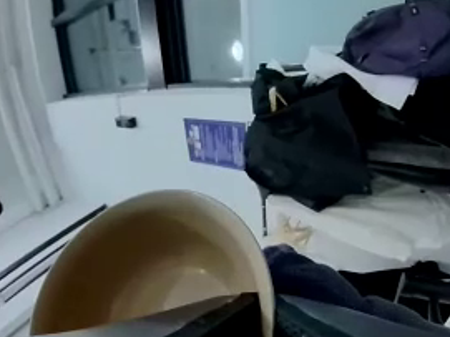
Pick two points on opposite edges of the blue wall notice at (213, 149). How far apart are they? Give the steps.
True size ≈ 26.6 cm
Opposite edges: (212, 165), (215, 122)
Size in pixels = √((215 - 212)² + (165 - 122)²) = 43 px
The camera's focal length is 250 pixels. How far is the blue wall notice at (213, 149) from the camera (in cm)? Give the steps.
Depth = focal length · true size / size in pixels = 250 · 26.6 / 43 = 154.7 cm
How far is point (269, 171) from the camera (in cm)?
94.2
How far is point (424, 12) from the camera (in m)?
0.530
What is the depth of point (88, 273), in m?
0.133
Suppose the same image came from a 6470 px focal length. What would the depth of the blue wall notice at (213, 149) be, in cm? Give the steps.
Depth = focal length · true size / size in pixels = 6470 · 26.6 / 43 = 4002.4 cm
